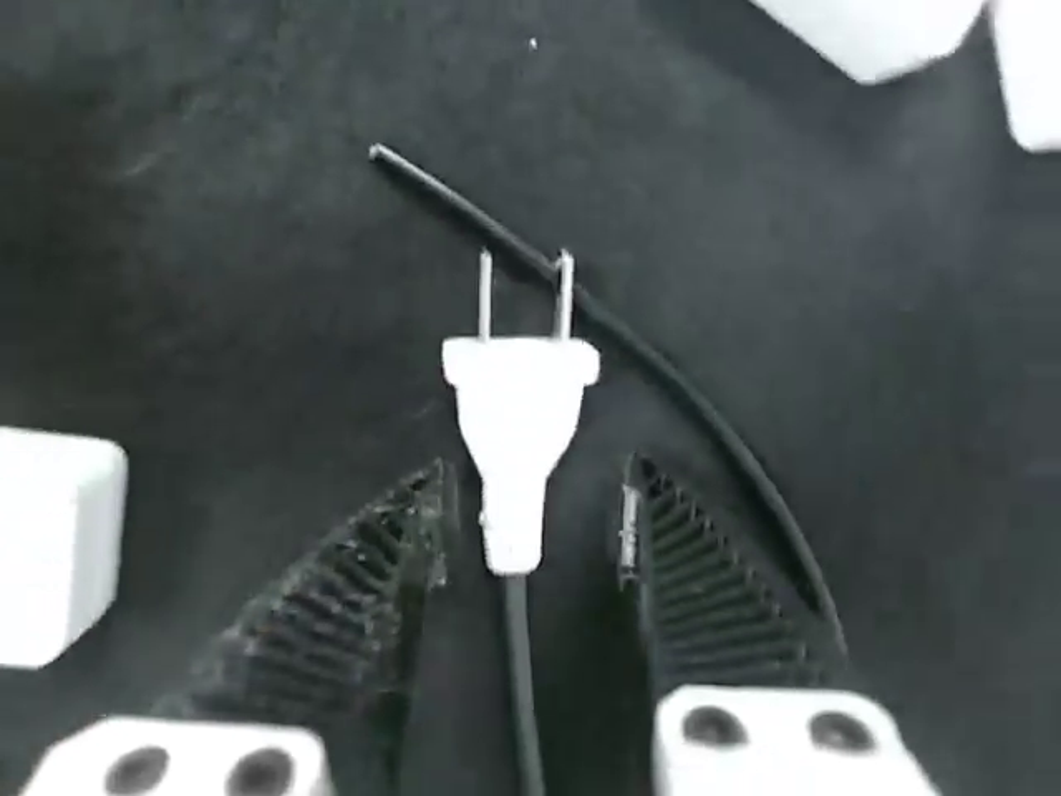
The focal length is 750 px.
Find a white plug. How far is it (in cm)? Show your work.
Position in the image: (521, 385)
Edges: (460, 422), (580, 395)
Apparent span = √((580 − 460)² + (422 − 395)²) = 123 px
Physical span ≈ 2.0 cm
Distance = focal length × physical span / apparent span = 750 × 2.0 / 123 = 12.2 cm
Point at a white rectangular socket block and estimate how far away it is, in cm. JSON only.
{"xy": [1022, 78], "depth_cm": 12.3}
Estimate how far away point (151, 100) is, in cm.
11.3
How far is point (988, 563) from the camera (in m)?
0.14
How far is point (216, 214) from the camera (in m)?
0.12
